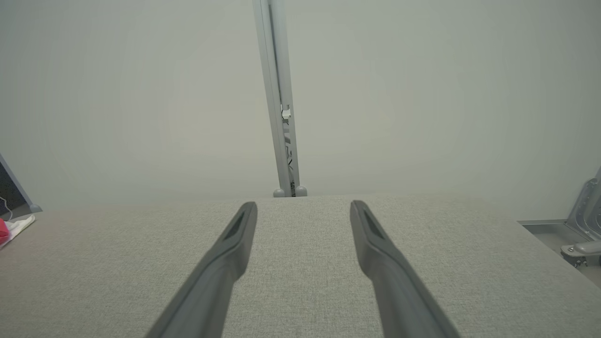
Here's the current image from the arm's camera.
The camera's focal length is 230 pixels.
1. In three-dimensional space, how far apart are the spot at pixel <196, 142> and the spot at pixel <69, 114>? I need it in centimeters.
about 39.9 cm
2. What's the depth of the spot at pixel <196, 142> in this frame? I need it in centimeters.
about 70.6 cm
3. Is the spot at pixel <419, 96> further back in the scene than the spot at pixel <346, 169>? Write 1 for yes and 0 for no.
0
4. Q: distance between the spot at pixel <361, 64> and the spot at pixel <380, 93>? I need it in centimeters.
about 9.1 cm
